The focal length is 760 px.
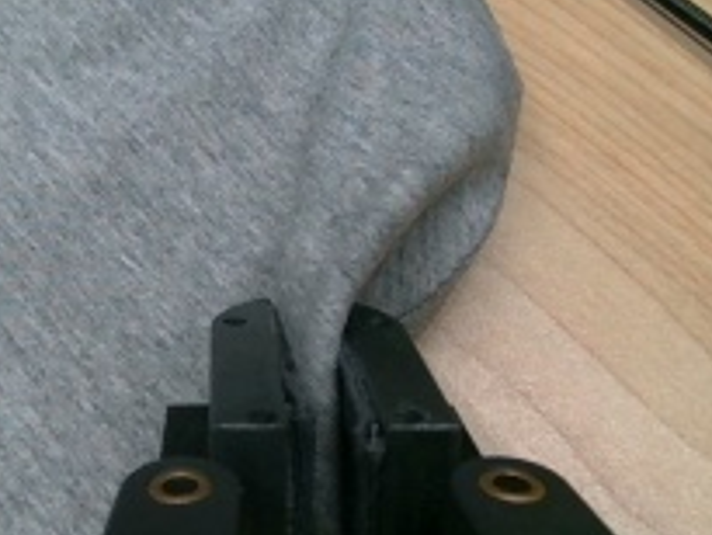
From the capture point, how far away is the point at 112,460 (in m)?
0.087

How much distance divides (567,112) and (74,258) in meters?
0.090

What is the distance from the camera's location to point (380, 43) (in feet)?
0.378

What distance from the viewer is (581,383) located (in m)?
0.120

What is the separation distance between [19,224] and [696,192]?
0.109 meters

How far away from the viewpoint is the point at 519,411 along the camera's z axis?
0.117 meters

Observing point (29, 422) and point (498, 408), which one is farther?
point (498, 408)

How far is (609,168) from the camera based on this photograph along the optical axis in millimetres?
137

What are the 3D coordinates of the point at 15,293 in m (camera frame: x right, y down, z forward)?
(-0.045, 0.003, 0.094)

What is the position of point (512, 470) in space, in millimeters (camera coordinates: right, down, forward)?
(14, 19, 72)

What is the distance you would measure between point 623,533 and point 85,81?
10.5 centimetres

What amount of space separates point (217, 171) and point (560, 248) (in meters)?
0.058

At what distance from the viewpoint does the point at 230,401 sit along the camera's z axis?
7.6cm

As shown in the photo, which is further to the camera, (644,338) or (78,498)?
(644,338)

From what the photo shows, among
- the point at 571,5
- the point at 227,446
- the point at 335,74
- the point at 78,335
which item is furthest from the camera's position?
the point at 571,5

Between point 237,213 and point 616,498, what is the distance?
67mm

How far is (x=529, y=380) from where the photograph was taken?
4.69 inches

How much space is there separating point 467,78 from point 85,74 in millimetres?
59

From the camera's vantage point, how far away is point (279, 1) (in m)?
0.129

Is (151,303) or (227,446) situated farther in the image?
(151,303)

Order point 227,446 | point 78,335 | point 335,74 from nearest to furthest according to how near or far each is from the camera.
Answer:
point 227,446 < point 78,335 < point 335,74

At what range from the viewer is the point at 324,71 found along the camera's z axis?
0.391 ft

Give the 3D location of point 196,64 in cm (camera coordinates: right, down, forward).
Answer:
(-2.6, -3.3, 12.0)
